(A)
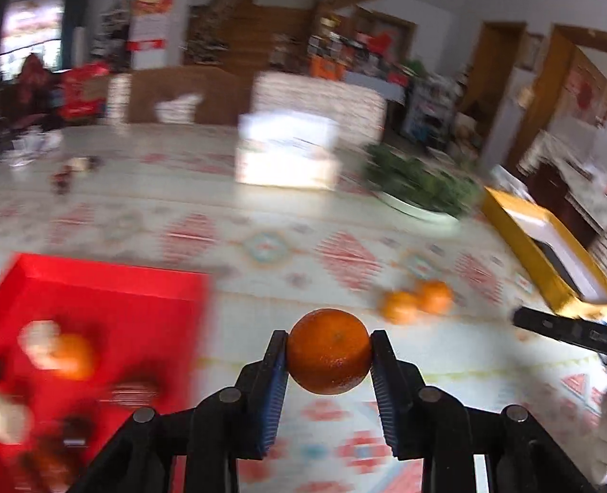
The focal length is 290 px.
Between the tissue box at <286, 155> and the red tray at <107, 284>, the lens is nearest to the red tray.
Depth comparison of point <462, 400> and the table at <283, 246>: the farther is the table at <283, 246>.
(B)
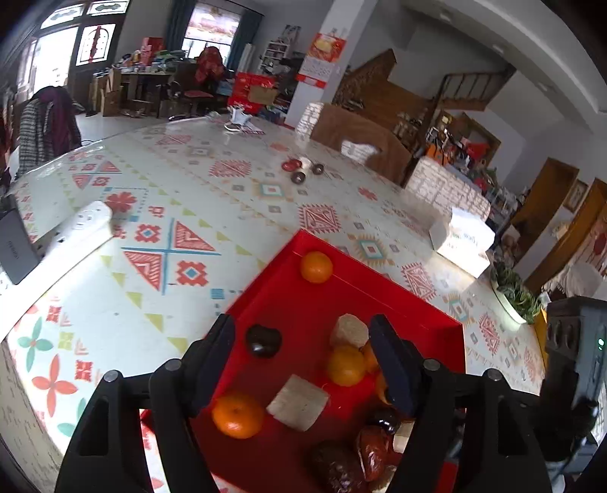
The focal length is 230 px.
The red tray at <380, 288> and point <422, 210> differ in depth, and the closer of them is the red tray at <380, 288>.
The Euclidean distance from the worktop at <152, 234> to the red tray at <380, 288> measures 26.2 centimetres.
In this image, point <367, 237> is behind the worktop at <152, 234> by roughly 14.5 centimetres.
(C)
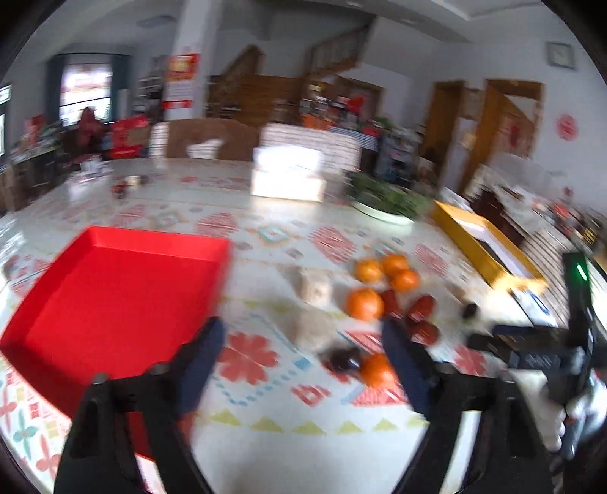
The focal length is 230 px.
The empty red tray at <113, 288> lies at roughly 20.0 centimetres from the camera.
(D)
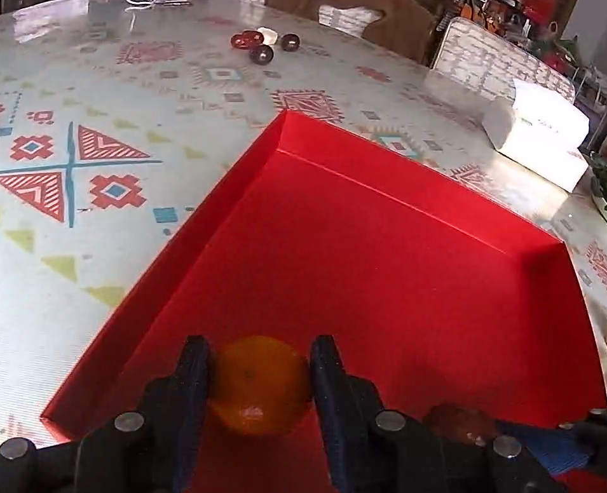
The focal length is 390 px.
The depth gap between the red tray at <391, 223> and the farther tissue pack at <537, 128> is 15.9 centimetres.
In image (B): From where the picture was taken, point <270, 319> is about 19.9 centimetres away.
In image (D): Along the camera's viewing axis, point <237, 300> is 17.2 centimetres out.
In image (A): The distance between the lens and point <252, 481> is 13.9 centimetres.
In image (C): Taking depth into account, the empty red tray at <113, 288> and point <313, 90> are 309.3 centimetres apart.
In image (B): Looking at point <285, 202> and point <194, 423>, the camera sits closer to point <194, 423>.
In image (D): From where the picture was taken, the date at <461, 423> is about 13.2 centimetres away.
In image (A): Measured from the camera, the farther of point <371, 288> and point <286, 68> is point <286, 68>.
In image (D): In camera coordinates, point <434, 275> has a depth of 22.8 centimetres.
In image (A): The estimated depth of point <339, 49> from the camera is 242.2 centimetres.
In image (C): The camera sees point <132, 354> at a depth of 15.0 centimetres.
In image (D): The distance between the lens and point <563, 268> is 24.1 centimetres.
